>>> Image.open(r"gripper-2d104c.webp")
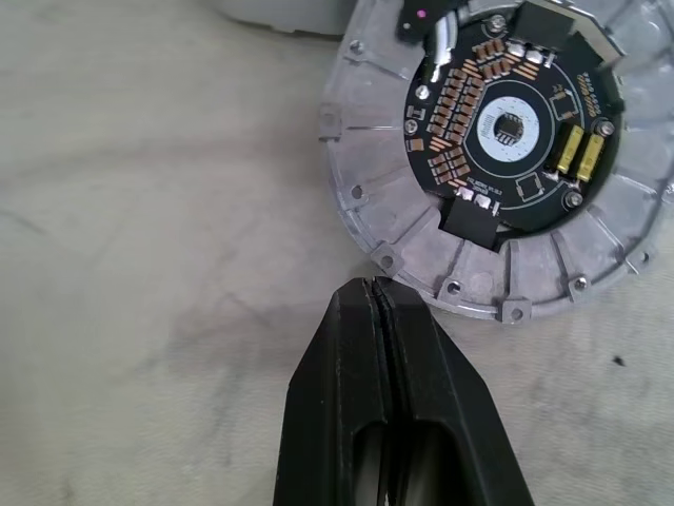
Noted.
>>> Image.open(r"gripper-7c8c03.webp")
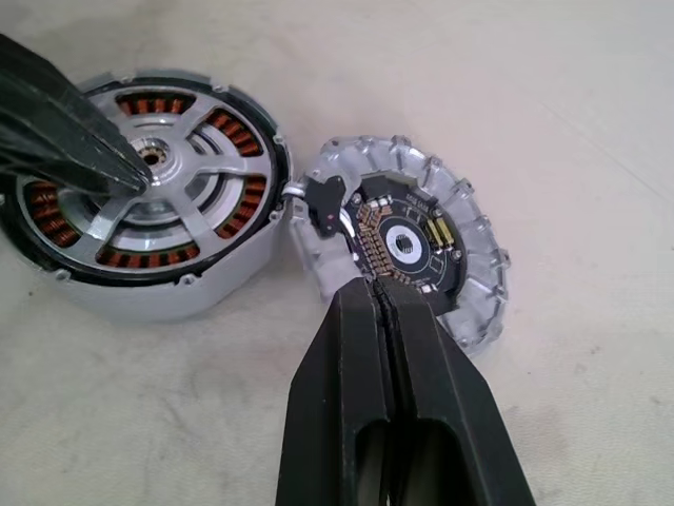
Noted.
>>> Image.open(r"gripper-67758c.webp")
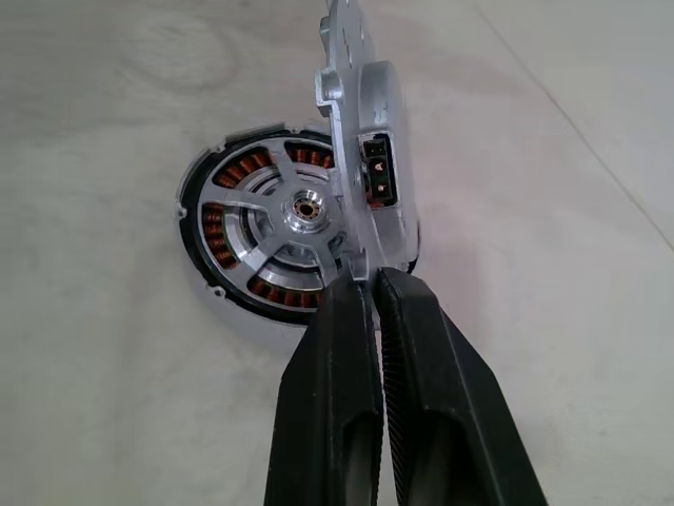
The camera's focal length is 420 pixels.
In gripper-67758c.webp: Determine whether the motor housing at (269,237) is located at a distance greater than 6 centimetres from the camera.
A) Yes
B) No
A)
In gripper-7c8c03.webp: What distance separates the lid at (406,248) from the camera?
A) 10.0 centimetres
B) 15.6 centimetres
B)
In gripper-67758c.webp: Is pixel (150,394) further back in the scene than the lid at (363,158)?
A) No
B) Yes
B)
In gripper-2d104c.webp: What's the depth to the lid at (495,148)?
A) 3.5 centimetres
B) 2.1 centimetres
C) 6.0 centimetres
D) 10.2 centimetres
D)
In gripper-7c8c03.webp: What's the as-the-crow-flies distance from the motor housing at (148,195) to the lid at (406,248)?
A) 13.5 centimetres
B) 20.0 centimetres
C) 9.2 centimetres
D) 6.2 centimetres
C)
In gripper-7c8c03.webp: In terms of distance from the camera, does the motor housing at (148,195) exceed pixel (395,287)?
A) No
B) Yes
B)
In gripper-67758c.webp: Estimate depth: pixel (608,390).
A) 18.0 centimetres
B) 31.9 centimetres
A)
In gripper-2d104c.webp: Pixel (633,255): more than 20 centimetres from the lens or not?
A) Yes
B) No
B)
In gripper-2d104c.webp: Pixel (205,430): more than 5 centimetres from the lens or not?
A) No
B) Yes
B)
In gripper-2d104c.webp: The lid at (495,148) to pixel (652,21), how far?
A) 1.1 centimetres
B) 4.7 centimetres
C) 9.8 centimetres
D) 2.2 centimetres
B)
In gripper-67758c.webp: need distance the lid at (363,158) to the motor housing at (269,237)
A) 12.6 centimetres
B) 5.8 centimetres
B)
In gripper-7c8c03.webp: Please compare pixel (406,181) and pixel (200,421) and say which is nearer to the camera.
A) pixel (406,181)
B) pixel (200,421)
B)
